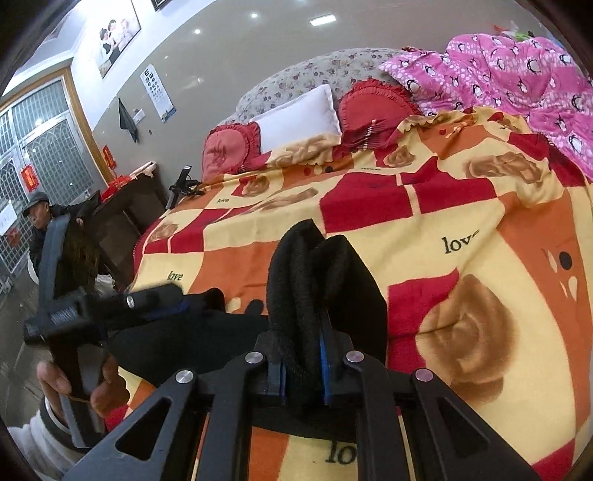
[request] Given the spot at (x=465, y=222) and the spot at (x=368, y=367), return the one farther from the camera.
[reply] the spot at (x=465, y=222)
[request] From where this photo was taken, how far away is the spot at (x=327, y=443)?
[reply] around 13.7 cm
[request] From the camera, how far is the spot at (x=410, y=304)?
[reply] around 20.7 cm
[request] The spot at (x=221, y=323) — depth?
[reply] around 23.1 cm
